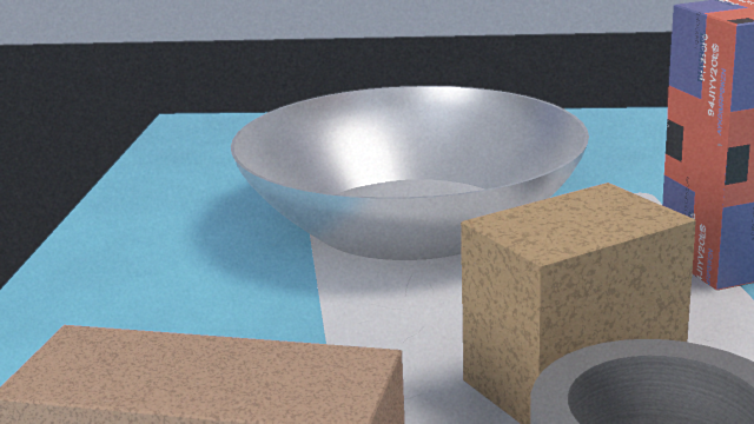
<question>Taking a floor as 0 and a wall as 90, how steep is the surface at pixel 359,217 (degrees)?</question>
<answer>58</answer>
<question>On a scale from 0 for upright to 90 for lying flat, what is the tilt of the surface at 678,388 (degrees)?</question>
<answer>0</answer>
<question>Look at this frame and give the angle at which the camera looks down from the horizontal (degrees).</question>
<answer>22</answer>
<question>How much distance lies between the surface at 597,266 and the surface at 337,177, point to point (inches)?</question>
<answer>13.3</answer>
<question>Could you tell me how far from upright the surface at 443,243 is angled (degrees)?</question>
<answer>45</answer>
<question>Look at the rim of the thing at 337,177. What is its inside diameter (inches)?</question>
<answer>8.9</answer>
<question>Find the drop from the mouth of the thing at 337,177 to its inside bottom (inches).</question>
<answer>2.2</answer>
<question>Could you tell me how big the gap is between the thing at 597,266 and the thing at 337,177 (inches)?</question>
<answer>3.2</answer>
